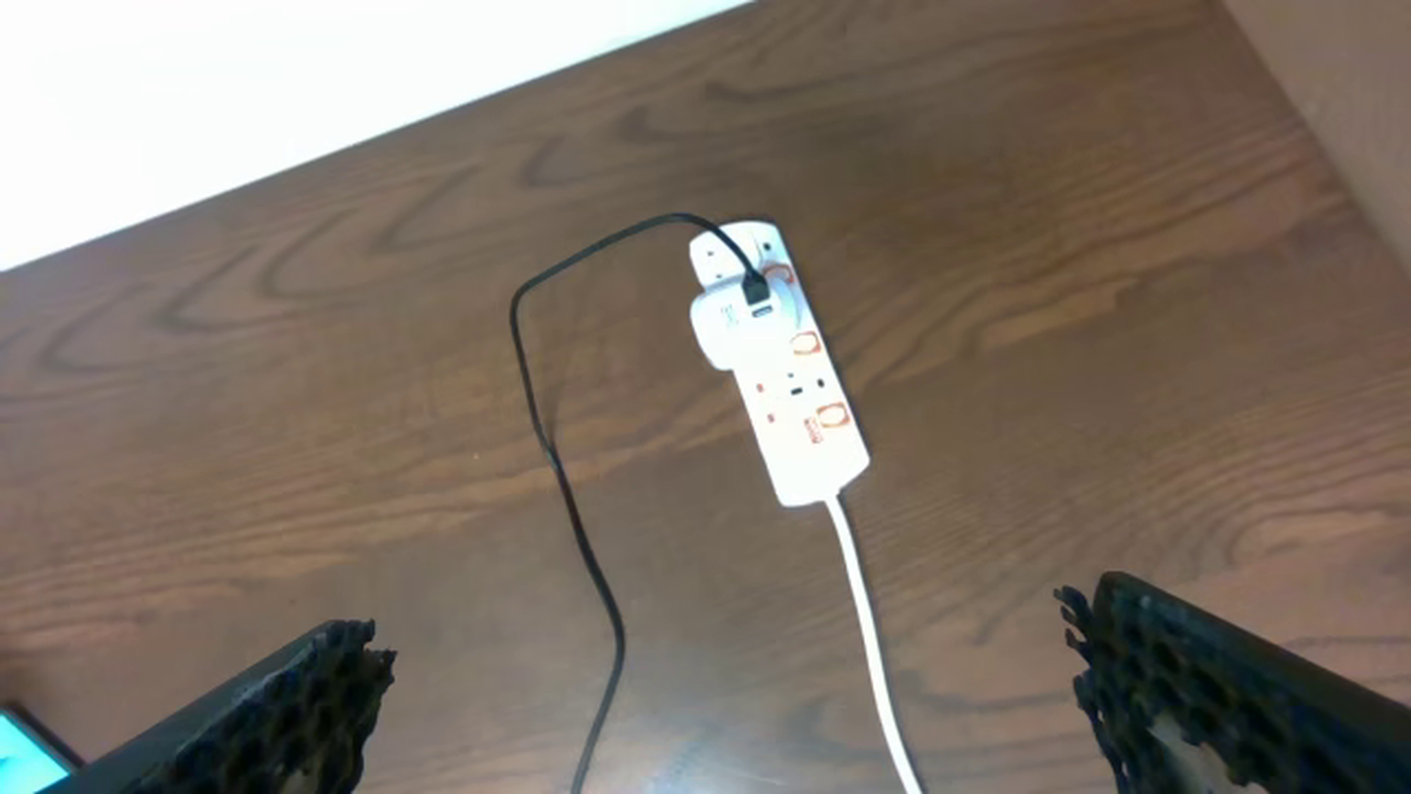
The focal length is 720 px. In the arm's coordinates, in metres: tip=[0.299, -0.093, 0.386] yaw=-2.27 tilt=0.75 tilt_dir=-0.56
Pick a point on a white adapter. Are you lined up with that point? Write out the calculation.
White adapter: at (761, 340)
Going straight down, the gripper lands at: (776, 630)
Error right in the image: about -0.004 m
Error up in the image: about 0.181 m
Image right, in the arm's axes = (cos(yaw), sin(yaw)) = (cos(-2.27), sin(-2.27)) = (-0.644, -0.765)
Image up, in the arm's axes = (-sin(yaw), cos(yaw)) = (0.765, -0.644)
Move = error right * image right + error up * image up = -0.004 * (-0.644, -0.765) + 0.181 * (0.765, -0.644) = (0.141, -0.114) m
New position = tip + move = (0.299, -0.093) + (0.141, -0.114) = (0.440, -0.207) m
Length of the move = sqrt(0.141^2 + (-0.114)^2) = 0.181 m
Lined up (within 0.02 m)? 0.181 >= 0.02, so no
